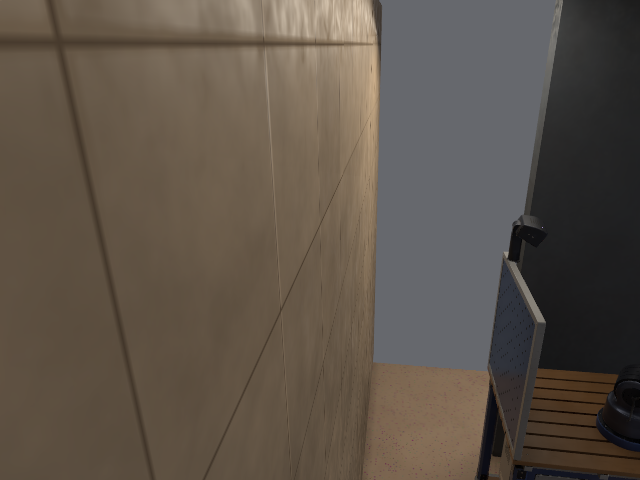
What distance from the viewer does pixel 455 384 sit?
3.337 m

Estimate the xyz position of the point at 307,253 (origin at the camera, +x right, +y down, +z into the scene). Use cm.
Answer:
(-1.8, 2.0, 68.7)

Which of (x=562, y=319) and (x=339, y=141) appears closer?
(x=339, y=141)

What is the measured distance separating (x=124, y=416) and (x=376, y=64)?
239.5 centimetres

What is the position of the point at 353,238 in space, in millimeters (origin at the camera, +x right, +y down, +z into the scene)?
(103, -5, 1450)

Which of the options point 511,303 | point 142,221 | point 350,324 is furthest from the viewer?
point 511,303

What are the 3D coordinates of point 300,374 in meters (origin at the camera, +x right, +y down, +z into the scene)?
(-0.028, 0.192, 0.670)

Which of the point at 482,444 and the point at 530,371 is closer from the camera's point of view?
the point at 530,371

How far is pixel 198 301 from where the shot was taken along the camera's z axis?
1.005 ft

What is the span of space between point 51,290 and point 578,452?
2.027 meters

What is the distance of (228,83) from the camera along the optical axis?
13.55 inches

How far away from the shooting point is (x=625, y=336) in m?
2.335

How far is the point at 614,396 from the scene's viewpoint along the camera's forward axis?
1776 millimetres

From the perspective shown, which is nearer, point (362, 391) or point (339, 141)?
point (339, 141)

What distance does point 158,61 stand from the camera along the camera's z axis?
0.244 m

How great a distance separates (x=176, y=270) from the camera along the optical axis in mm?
273

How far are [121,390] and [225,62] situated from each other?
9.06 inches

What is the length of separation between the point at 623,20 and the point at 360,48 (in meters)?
1.173

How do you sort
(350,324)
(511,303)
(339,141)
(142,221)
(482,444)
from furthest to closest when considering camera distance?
(482,444), (511,303), (350,324), (339,141), (142,221)

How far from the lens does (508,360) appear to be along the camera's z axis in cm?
183.7

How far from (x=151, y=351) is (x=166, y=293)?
32 mm

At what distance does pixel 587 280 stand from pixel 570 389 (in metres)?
0.541

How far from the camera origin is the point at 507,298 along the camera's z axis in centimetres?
189.3
